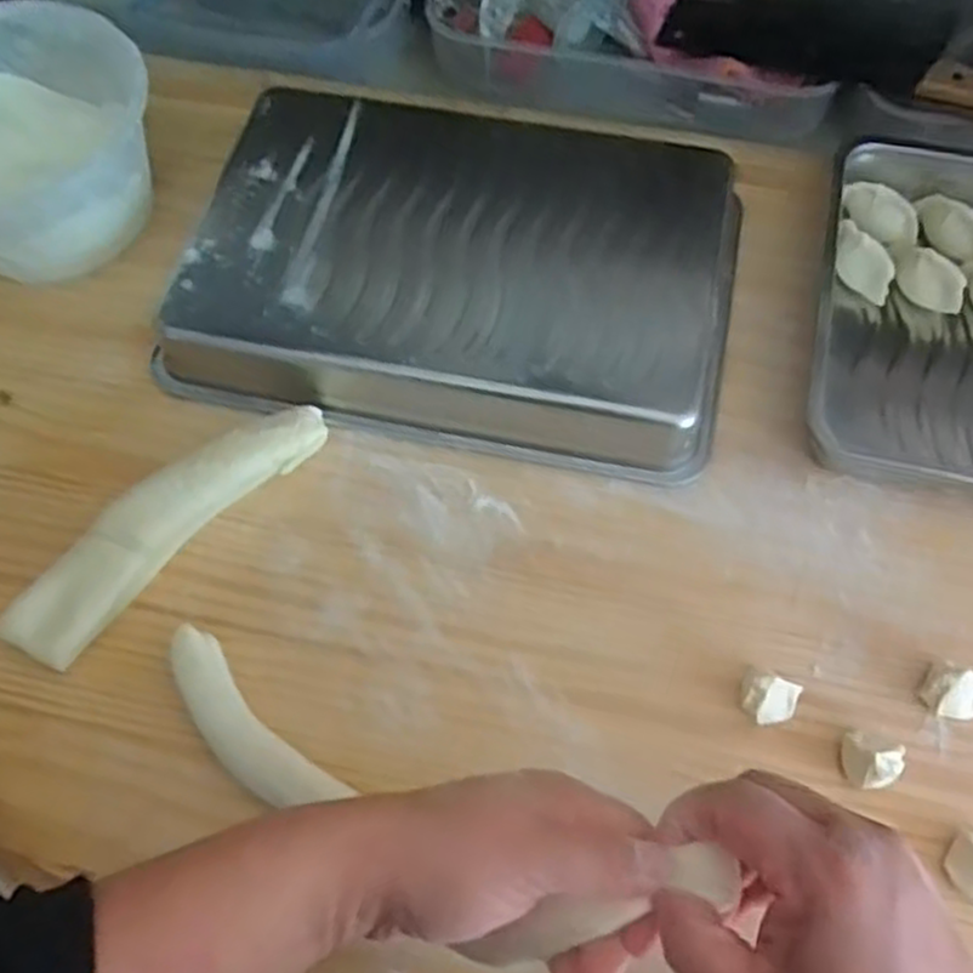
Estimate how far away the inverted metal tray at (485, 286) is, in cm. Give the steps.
Endpoints: (179, 260), (727, 338)
Actual size ≈ 33.1 cm
Size in pixels = √((727 - 179)² + (338 - 260)²) = 554 px
Focal length ≈ 900 px
Depth = focal length · actual size / size in pixels = 900 · 33.1 / 554 = 53.8 cm
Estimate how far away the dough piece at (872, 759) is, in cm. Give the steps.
Endpoints: (839, 759), (905, 759)
Actual size ≈ 3.0 cm
Size in pixels = 905 - 839 = 66 px
Depth = focal length · actual size / size in pixels = 900 · 3.0 / 66 = 40.9 cm
